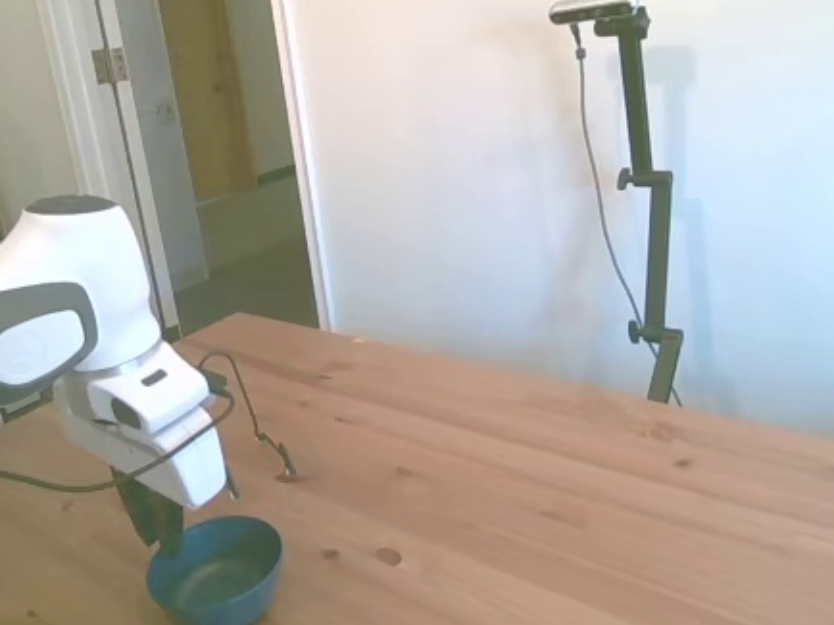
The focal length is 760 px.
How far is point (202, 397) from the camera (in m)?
0.62
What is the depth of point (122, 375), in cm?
61.0
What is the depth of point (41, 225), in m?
0.56
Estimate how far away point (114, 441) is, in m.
0.67
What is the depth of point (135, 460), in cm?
65.3
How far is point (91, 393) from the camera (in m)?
0.61
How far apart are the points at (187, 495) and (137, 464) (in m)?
0.07
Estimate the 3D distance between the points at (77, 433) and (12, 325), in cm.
23.2
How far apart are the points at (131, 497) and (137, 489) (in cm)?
1.2
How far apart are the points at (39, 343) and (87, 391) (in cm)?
9.0
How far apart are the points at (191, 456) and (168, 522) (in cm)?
12.9
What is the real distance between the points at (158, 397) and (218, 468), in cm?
8.1
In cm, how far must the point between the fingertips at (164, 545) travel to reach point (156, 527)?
4.1
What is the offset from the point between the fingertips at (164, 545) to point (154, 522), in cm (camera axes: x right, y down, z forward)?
-0.1, -3.4, -3.1
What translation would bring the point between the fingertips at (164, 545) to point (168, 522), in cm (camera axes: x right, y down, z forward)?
1.1, -3.4, -3.1
